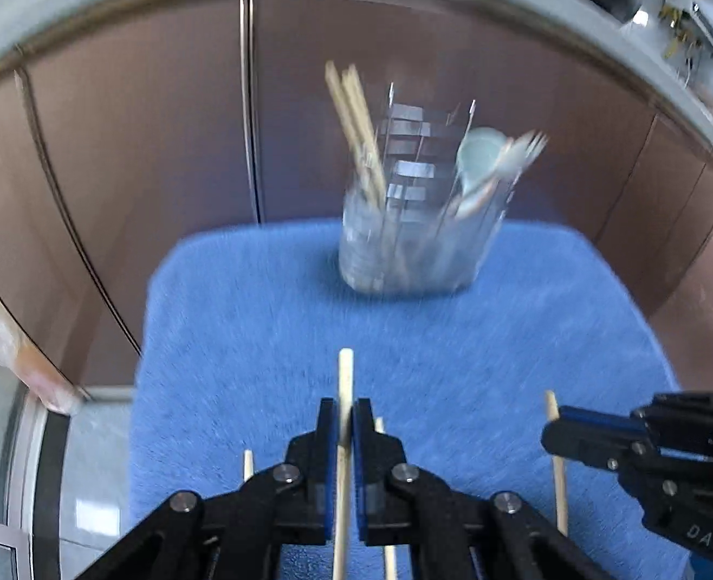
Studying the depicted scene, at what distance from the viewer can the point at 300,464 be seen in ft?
0.268

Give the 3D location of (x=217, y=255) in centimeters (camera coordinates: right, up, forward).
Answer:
(-14.7, 3.9, 33.0)

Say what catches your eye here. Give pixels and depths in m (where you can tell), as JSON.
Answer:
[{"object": "wire utensil holder", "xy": [416, 242]}, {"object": "blue towel", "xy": [242, 334], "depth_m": 0.265}, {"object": "pale wooden chopstick", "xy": [345, 375], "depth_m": 0.124}]

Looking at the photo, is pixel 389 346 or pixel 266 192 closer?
pixel 389 346

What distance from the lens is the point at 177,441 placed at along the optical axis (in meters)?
0.195

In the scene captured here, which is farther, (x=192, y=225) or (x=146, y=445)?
(x=192, y=225)

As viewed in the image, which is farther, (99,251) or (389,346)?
(99,251)

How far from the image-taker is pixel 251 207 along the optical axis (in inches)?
14.15

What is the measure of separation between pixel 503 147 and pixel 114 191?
396 mm

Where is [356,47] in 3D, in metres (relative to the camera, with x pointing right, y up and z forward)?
(0.002, 0.227, 0.250)

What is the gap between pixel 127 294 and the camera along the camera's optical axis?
405mm

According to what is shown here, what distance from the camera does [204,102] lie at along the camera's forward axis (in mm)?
259

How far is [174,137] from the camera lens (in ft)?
0.907

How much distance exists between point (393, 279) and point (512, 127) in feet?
0.798

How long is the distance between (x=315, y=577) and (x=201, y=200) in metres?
0.369

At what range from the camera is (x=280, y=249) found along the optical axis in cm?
34.3

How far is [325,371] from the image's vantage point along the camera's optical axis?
0.250 m

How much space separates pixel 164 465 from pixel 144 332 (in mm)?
131
